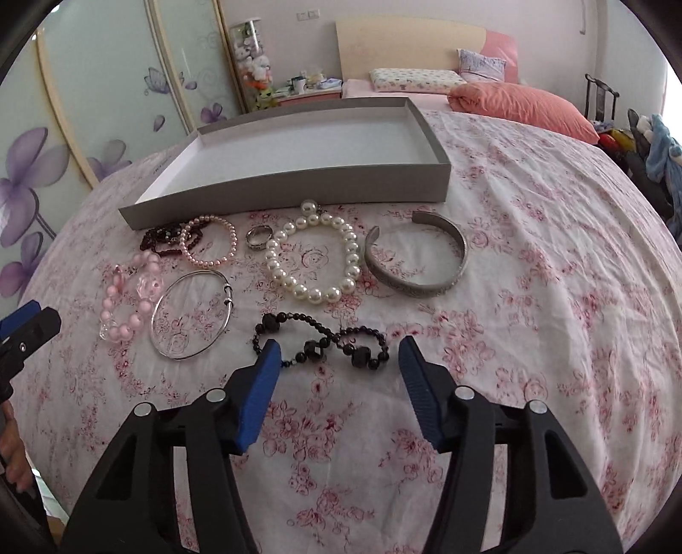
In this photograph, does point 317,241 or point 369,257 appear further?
point 317,241

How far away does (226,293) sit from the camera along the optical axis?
6.30 inches

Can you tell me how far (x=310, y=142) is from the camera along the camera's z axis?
0.922ft

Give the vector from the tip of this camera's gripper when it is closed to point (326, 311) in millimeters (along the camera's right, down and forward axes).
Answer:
(-9, -17, 15)

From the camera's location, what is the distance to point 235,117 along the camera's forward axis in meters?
0.319

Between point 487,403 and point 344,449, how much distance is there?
6.7 cm

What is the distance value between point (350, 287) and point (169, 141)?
1.546 meters

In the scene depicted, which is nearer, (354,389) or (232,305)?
(354,389)

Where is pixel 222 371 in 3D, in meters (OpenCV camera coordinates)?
(-0.065, 0.052, 0.127)

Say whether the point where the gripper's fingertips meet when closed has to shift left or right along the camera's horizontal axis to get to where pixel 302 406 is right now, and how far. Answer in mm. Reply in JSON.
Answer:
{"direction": "left", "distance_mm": 19}

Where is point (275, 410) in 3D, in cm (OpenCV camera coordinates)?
(-3.1, 6.5, 11.3)

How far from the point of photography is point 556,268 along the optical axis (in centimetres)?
13.9

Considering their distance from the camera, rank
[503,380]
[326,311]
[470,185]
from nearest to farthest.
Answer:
[503,380], [326,311], [470,185]

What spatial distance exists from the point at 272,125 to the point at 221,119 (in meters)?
1.738

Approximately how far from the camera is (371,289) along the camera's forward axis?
150 mm

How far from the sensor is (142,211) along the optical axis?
0.204 metres

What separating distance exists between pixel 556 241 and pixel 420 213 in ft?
0.384

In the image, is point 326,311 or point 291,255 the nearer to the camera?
point 326,311

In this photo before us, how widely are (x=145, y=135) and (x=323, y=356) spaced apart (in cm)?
145.3

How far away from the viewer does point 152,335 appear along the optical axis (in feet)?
0.472

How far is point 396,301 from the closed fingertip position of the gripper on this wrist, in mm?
40

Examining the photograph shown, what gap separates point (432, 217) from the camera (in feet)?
0.568

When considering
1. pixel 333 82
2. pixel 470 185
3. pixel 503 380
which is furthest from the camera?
pixel 333 82

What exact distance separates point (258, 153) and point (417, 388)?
303 mm

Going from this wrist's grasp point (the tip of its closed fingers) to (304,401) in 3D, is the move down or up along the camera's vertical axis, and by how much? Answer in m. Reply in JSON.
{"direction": "down", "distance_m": 0.023}

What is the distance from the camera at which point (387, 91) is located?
53.23 inches

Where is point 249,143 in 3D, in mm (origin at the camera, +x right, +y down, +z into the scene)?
(-123, -182, 311)
